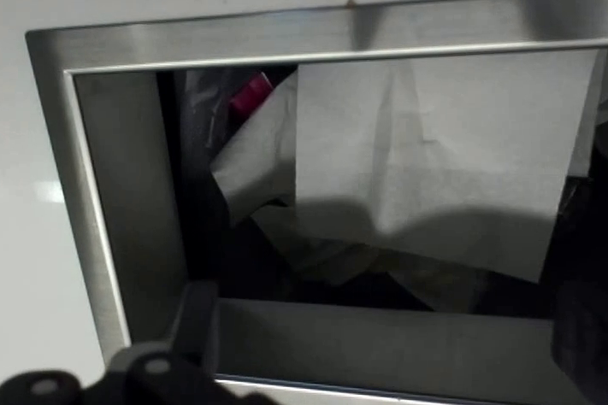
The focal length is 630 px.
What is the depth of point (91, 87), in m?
0.279
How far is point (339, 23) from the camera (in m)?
0.225
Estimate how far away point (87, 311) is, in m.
0.331
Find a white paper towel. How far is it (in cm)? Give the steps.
Position in the image: (442, 143)
Opposite edges: (296, 160), (570, 166)
Size in pixels = √((570 − 296)² + (166 − 160)²) = 274 px
True size ≈ 14.7 cm
Depth = focal length × true size ÷ size in pixels = 630 × 14.7 ÷ 274 = 33.8 cm
